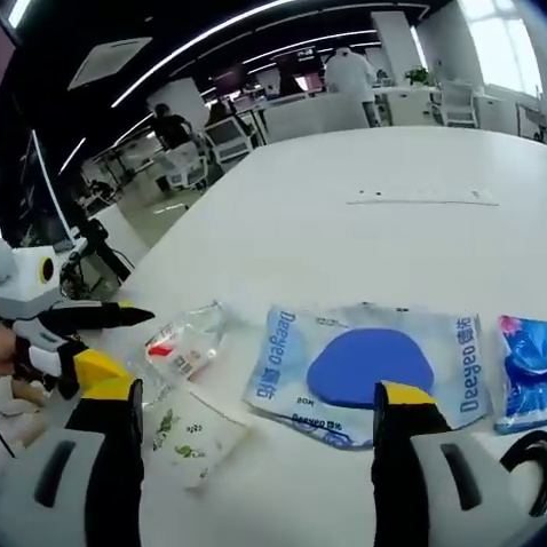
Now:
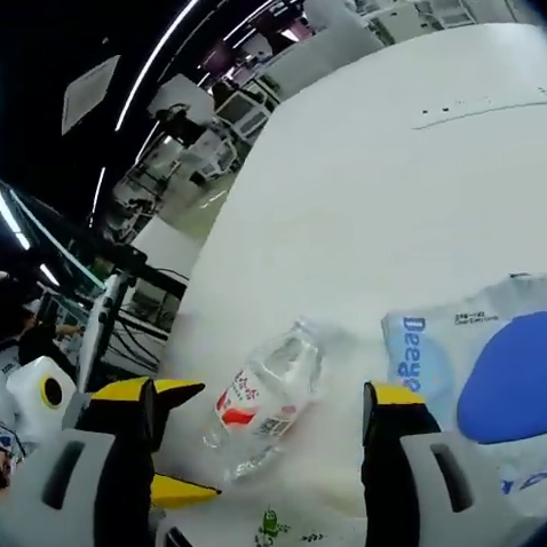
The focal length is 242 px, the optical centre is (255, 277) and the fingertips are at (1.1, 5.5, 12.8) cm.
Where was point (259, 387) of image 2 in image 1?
[179, 334]
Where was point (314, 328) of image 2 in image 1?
[225, 307]
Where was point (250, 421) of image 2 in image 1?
[167, 354]
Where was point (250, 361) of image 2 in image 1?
[176, 318]
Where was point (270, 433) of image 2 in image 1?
[179, 369]
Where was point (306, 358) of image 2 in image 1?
[215, 323]
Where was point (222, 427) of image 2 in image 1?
[145, 359]
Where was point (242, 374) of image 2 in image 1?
[169, 324]
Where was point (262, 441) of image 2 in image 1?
[172, 373]
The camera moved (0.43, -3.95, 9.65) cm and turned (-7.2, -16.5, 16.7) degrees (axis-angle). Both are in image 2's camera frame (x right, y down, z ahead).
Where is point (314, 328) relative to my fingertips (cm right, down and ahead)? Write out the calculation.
Match in image 1: (225, 307)
Lens distortion: small
Without the rotation = (225, 307) rotated by (7.2, 16.5, -16.7) degrees = (300, 274)
Disparity in y = 274 - 328 = -54 px
Pixels from centre = 274 - 277 = -3 px
Depth = (focal length * move down - pixels from centre * move ahead) / disparity = (242 * (-3.95) - (-3) * 9.65) / (-54) = (-955.9 - (-28.95)) / (-54) = -926.95 / (-54) = 17.2 cm
Right of the camera ≈ 4.3 cm
Down from the camera ≈ 3.8 cm
From the fingertips = (right, down, depth) - fingertips = (4.3, 3.8, 17.2) - (1.1, 5.5, 12.8) = (3.2, -1.7, 4.4) cm
Between the fingers? no
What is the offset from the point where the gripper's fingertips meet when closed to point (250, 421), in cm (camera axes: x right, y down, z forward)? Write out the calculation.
Match in image 1: (167, 354)
Lens distortion: too large to triangulate
Estimated depth ≈ 14.5 cm
Right of the camera ≈ -0.4 cm
Down from the camera ≈ 9.9 cm
From the fingertips = (right, down, depth) - fingertips = (-0.4, 9.9, 14.5) - (1.1, 5.5, 12.8) = (-1.5, 4.4, 1.7) cm
Between the fingers? no
